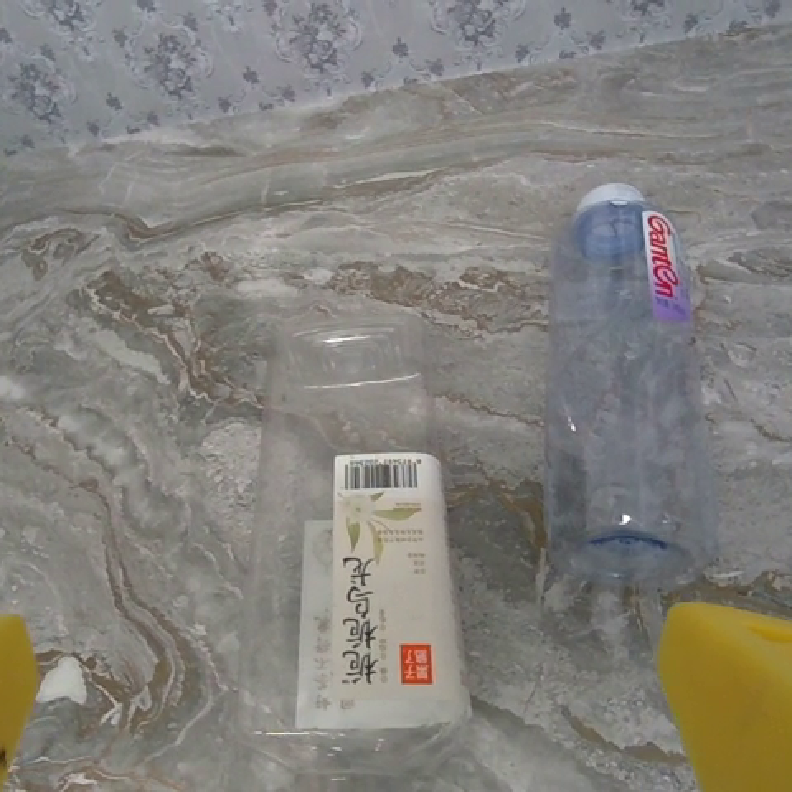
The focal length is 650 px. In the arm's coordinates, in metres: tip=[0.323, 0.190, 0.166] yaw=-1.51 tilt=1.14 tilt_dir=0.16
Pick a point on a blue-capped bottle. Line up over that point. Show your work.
Blue-capped bottle: pixel (626, 429)
Spot straight below the gripper: (449, 791)
Error right in the image ≈ 0.076 m
Error up in the image ≈ 0.095 m
Image right, in the arm's axes = (cos(yaw), sin(yaw)) = (cos(-1.51), sin(-1.51)) = (0.061, -0.998)
Image up, in the arm's axes = (-sin(yaw), cos(yaw)) = (0.998, 0.061)
Move = error right · image right + error up · image up = 0.076 · (0.061, -0.998) + 0.095 · (0.998, 0.061) = (0.099, -0.070) m
Target = tip + move = (0.323, 0.190) + (0.099, -0.070) = (0.422, 0.120) m
Distance to move = √(0.099² + (-0.070)²) = 0.121 m
Lined up to begin with (within 0.02 m)? 0.121 ≥ 0.02, so no
